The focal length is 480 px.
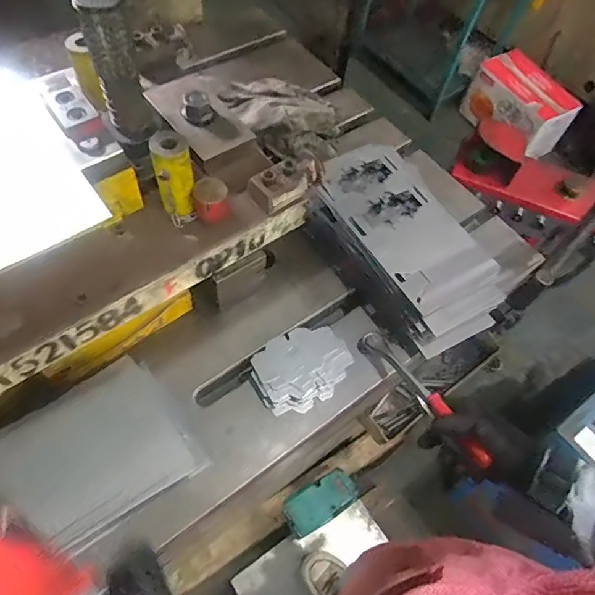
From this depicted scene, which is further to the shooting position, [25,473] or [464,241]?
[464,241]

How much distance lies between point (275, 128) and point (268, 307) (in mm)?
325

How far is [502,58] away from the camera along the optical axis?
2370mm

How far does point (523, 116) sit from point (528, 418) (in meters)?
1.513

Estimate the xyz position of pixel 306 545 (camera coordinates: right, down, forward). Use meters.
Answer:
(0.024, 0.653, 1.262)

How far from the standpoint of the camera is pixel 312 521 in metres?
1.199

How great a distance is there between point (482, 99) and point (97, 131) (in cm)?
244.7

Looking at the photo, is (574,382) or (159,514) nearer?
(159,514)

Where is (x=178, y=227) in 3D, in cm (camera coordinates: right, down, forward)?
(-14.1, -8.3, 56.5)

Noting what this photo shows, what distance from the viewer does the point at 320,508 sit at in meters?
1.206

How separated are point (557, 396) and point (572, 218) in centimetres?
91.1

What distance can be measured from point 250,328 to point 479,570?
0.390 metres

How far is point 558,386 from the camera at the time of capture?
1820mm

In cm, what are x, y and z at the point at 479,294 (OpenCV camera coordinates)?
(24.7, -0.4, 64.8)

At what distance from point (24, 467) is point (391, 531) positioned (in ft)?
3.994

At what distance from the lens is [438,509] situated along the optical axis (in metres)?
1.369

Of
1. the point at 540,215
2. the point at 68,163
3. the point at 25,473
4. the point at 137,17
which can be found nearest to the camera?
the point at 25,473

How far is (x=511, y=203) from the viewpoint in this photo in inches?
47.66

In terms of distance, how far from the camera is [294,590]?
121.2cm

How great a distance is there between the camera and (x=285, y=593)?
3.964ft

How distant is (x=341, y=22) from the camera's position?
5.970 ft

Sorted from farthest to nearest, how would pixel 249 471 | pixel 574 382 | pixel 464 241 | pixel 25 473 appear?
pixel 574 382 > pixel 464 241 > pixel 249 471 > pixel 25 473

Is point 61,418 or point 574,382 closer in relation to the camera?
point 61,418
